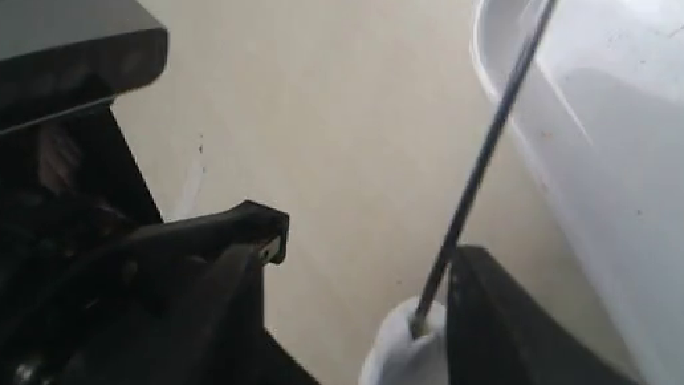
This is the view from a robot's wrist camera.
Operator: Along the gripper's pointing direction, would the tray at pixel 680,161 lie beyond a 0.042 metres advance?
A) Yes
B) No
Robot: A
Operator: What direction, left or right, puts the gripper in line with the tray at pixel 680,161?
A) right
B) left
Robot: A
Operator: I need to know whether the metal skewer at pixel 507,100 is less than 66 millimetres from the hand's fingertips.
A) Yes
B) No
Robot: B
